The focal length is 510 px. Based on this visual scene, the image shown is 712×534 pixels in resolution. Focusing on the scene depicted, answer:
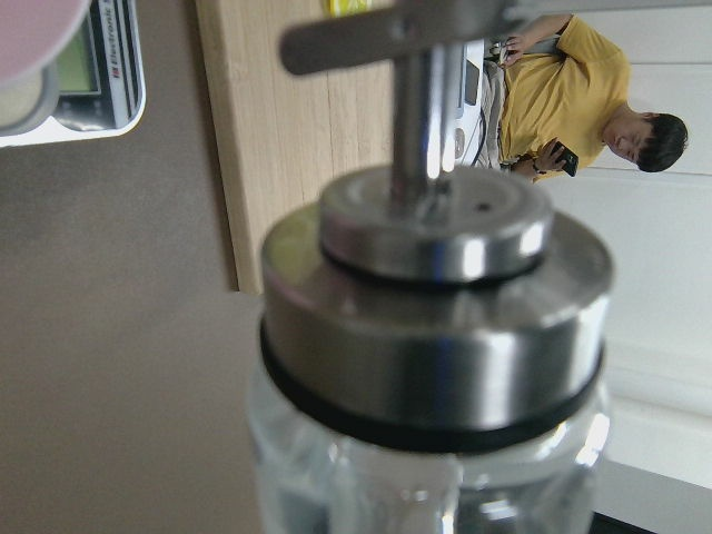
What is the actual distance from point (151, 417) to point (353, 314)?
0.159 m

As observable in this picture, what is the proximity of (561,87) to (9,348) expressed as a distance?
2047 mm

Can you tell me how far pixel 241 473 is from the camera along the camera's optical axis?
390 millimetres

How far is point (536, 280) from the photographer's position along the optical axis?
255 mm

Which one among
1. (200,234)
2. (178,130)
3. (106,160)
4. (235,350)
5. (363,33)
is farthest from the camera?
(235,350)

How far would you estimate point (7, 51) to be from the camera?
0.098m

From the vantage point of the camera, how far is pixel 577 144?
202.0 cm

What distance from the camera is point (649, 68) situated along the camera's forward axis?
2.043 meters

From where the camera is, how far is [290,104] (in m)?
0.347

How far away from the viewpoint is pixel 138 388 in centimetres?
28.9

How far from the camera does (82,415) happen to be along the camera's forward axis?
10.21 inches

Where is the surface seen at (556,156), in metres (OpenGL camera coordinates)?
(0.744, 0.407, -1.920)

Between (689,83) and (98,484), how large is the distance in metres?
2.386

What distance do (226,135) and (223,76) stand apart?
3.3 centimetres

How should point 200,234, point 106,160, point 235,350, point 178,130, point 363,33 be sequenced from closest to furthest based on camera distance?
point 363,33 → point 106,160 → point 178,130 → point 200,234 → point 235,350

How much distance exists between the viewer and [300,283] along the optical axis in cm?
24.3

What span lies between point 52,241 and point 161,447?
0.482 ft

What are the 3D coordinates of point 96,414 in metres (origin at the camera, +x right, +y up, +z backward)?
(-0.135, -0.077, -0.267)

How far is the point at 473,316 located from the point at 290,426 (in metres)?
0.111

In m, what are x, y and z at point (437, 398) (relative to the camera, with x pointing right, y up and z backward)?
(0.034, -0.057, -0.219)

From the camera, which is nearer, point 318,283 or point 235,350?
point 318,283

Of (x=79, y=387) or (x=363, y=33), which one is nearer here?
(x=363, y=33)

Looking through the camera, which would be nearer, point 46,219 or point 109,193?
point 46,219
